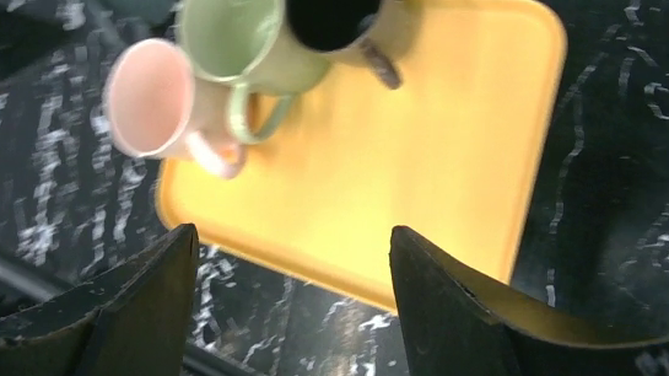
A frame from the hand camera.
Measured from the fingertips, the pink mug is 287 mm away.
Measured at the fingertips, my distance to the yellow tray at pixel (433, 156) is 211 mm.
